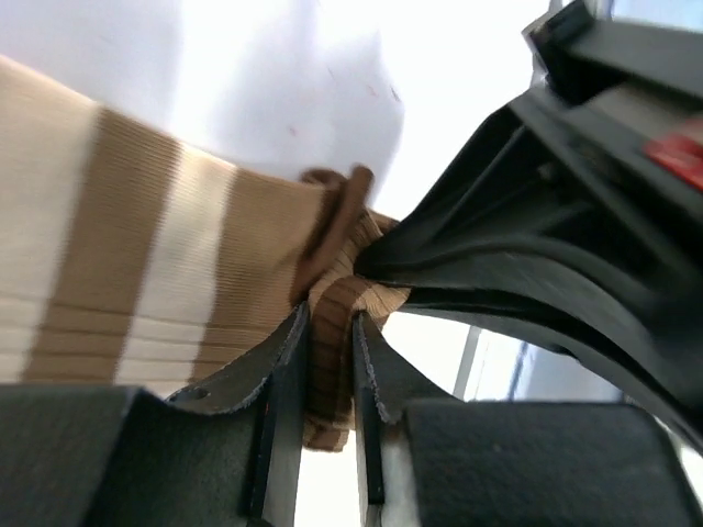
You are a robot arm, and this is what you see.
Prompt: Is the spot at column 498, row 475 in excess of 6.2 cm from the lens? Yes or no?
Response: No

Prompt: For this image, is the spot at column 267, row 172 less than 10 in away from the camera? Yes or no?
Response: Yes

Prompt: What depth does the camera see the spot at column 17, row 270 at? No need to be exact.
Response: 11 cm

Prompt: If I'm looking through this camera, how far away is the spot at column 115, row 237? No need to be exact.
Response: 12 cm

